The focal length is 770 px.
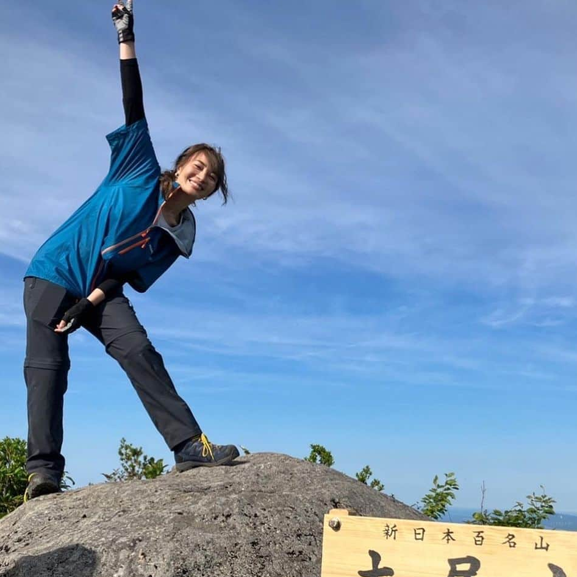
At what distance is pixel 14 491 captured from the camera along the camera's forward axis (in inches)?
315

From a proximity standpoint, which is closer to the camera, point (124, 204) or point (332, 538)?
point (332, 538)

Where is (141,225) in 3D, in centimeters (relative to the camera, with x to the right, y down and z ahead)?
(-113, -49, 596)

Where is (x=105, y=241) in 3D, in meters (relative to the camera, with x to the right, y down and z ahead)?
(-1.39, -0.36, 5.88)

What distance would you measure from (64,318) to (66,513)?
1458 mm

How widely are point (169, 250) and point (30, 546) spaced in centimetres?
248

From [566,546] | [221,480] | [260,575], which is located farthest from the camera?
[221,480]

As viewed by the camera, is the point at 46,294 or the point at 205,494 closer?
the point at 205,494

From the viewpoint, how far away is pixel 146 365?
5.69 metres

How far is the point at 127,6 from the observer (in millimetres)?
6079

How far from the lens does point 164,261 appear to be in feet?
20.4

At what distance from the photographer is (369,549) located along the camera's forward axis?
3517 mm

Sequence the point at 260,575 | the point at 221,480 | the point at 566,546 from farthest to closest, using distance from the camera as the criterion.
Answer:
the point at 221,480 → the point at 260,575 → the point at 566,546

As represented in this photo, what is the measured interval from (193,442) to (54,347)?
1.27 meters

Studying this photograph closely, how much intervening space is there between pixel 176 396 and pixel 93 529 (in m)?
1.32

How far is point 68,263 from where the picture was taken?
5889 mm

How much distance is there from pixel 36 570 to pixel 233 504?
1.19 metres

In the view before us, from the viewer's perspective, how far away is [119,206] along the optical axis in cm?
594

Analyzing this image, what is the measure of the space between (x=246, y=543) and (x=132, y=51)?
373 centimetres

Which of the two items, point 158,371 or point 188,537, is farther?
point 158,371

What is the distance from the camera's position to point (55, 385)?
18.9 feet

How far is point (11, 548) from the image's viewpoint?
4788mm

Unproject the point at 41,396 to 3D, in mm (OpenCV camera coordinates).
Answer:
(-1828, 797, 5718)
